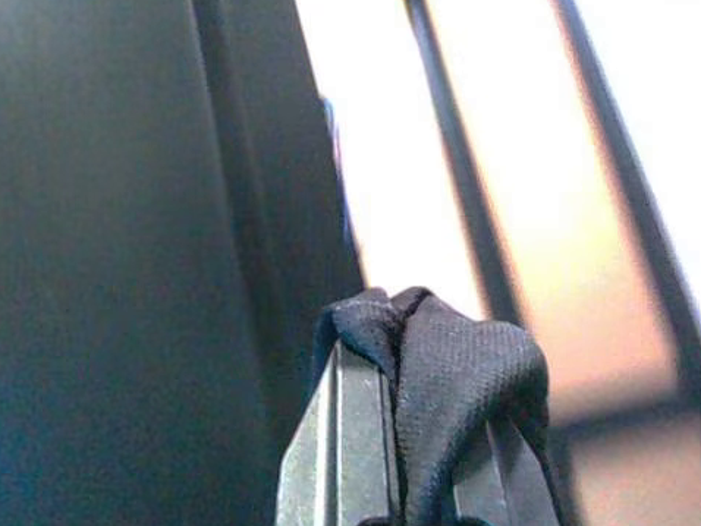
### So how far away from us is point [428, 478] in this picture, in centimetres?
7

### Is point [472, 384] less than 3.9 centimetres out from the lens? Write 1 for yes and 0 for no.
0

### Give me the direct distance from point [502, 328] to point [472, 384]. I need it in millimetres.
16

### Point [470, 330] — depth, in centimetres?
9

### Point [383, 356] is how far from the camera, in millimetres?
86

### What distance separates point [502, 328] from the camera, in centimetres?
9

